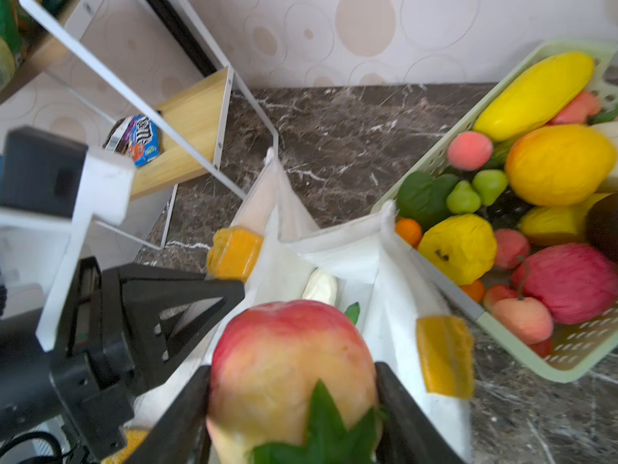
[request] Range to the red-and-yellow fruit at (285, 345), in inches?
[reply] Roughly 3.0 inches
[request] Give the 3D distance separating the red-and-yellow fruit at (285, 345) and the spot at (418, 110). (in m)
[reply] Roughly 0.473 meters
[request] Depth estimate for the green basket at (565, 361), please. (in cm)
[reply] Roughly 22.2 centimeters
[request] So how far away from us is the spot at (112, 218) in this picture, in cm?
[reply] Roughly 12.1 centimeters
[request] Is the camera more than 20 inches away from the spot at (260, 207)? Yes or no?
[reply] No
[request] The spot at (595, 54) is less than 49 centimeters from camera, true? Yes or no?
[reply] Yes
